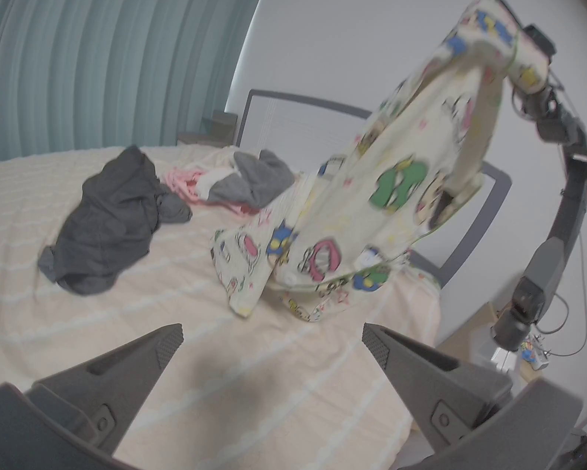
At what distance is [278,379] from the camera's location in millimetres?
222

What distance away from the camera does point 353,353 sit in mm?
291

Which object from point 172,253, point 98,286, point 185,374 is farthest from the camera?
point 172,253

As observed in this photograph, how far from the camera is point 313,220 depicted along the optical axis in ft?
0.664

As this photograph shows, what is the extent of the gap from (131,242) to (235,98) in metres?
1.438

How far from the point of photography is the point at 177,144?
4.118 ft

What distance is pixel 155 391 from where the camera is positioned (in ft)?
0.483

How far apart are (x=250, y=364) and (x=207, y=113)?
1.717 m

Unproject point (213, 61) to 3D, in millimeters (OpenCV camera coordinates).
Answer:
(-562, -1308, 1049)

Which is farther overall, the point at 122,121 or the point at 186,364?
the point at 122,121

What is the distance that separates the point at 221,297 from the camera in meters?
0.295

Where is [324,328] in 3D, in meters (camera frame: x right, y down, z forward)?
(0.056, 0.163, 0.319)

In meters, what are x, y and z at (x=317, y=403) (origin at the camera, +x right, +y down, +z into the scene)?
(0.038, 0.224, 0.206)

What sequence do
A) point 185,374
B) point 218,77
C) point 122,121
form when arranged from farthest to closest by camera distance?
point 218,77
point 122,121
point 185,374

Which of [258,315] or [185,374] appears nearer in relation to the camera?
[185,374]

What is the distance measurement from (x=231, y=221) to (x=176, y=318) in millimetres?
310

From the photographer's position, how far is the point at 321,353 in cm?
27.6

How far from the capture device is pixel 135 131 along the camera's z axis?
93.3 centimetres

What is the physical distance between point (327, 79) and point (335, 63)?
9.3cm

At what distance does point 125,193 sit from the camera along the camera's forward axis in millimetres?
315

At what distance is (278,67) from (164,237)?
47.94 inches

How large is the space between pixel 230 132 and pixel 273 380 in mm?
1488

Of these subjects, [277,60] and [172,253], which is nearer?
[172,253]
